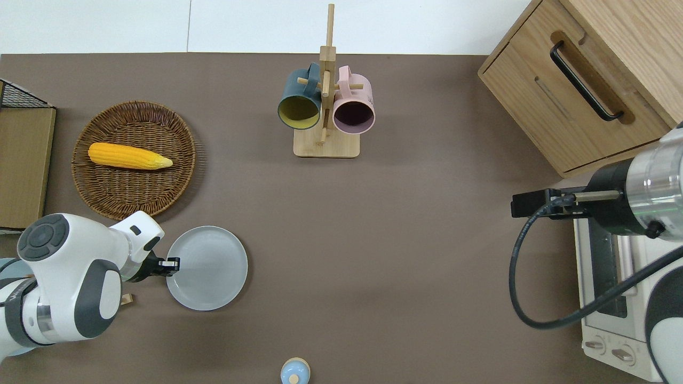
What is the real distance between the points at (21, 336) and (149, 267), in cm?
21.4
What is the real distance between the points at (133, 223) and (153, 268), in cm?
10.4
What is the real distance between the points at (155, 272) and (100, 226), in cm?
20.6
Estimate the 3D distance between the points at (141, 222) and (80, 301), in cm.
18.1
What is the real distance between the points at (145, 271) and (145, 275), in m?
0.015
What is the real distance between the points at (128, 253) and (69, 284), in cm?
11.9
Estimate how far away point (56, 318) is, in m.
0.487
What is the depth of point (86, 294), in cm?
50.3
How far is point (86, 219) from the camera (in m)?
0.542
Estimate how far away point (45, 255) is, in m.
0.479
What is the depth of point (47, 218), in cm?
50.5
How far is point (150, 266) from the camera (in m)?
0.690
